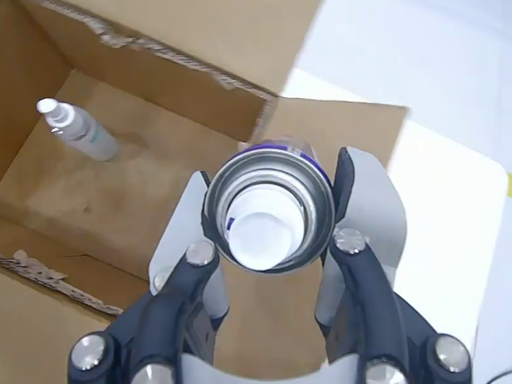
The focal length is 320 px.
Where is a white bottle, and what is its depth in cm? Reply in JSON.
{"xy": [69, 123], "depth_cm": 30.5}
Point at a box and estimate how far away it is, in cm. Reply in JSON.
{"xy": [15, 246], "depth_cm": 29.6}
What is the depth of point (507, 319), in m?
1.05
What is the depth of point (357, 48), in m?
1.26
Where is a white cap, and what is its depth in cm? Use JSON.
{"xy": [266, 220], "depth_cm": 8.4}
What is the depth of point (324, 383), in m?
0.06
